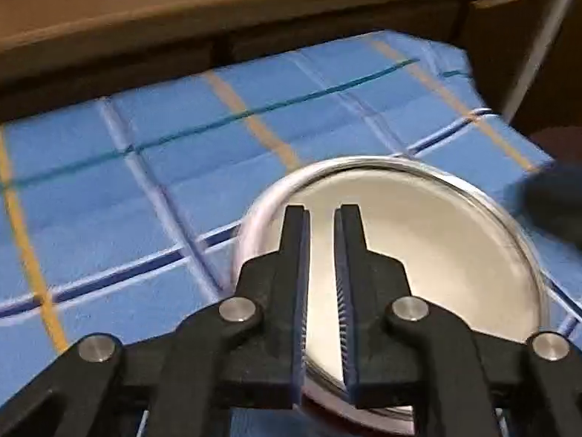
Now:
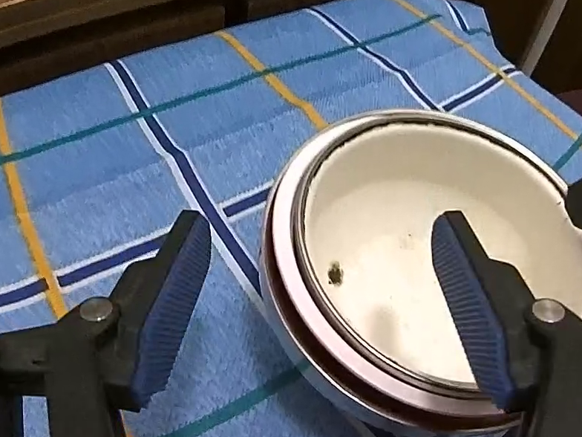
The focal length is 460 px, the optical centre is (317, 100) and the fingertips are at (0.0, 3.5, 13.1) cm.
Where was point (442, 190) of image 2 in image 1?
[397, 231]
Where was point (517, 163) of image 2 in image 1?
[466, 207]
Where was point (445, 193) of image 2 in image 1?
[400, 234]
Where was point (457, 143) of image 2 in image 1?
[411, 189]
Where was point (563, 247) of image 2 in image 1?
[502, 281]
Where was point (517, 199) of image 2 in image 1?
[464, 242]
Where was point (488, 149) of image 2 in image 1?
[440, 195]
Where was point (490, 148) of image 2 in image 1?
[442, 194]
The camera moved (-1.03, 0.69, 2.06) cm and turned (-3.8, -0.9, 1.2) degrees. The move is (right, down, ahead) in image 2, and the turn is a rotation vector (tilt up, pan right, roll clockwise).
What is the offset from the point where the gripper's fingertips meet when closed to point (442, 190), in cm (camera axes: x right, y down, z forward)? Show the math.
In image 1: (397, 231)
Lens distortion: small
Without the rotation = (397, 231) rotated by (3.8, 0.9, -1.2) degrees = (405, 197)
Shift in x = 405 − 442 = -37 px
Pixels from centre = 405 − 317 = 88 px
Depth = (focal length × move right − pixels from centre × move ahead) ÷ shift = (460 × (-1.03) − 88 × 2.06) ÷ (-37) = (-473.8 − 181.28) ÷ (-37) = -655.08 ÷ (-37) = 17.7 cm
Right of the camera ≈ 5.0 cm
Down from the camera ≈ 3.6 cm
Offset = (right, down, depth) − fingertips = (5.0, 3.6, 17.7) − (0.0, 3.5, 13.1) = (5.0, 0.1, 4.6) cm
Would the fingertips close on that exact spot? no
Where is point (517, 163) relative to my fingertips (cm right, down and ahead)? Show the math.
In image 1: (466, 207)
Lens distortion: too large to triangulate
Depth by eye ≈ 16.8 cm
Right of the camera ≈ 7.9 cm
Down from the camera ≈ 2.5 cm
Offset = (right, down, depth) − fingertips = (7.9, 2.5, 16.8) − (0.0, 3.5, 13.1) = (7.9, -1.0, 3.7) cm
Would the fingertips close on that exact spot? no
